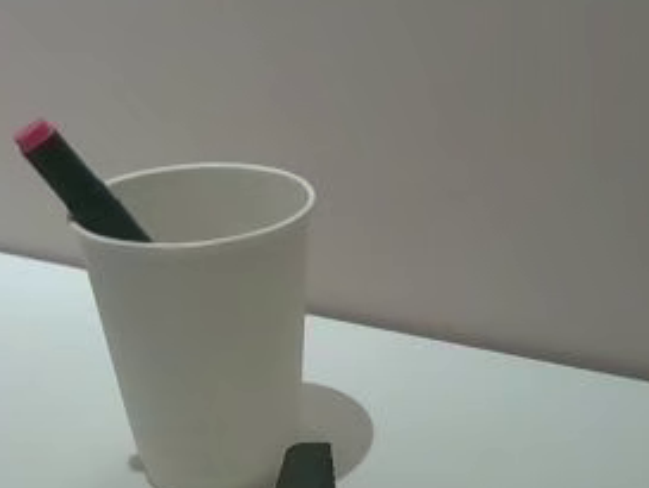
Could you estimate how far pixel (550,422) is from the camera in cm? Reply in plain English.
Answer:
Maybe 40.7 cm.
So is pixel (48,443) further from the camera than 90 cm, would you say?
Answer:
No.
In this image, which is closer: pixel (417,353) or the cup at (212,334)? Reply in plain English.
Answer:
The cup at (212,334), it seems.
